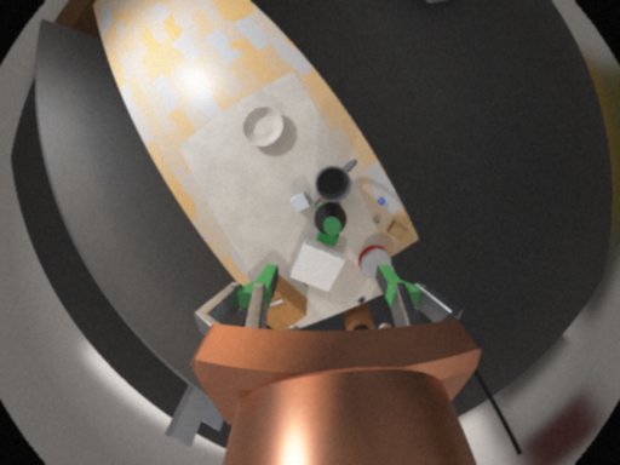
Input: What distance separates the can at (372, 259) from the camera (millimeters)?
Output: About 529 mm.
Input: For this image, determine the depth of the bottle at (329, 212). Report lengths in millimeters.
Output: About 394 mm.
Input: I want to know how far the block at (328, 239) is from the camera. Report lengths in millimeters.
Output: About 530 mm.
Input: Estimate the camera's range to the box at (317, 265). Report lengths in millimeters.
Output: About 531 mm.
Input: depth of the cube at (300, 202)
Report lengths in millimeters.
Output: About 494 mm.
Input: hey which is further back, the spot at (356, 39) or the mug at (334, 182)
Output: The spot at (356, 39).
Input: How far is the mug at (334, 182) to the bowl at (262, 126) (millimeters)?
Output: About 221 mm.
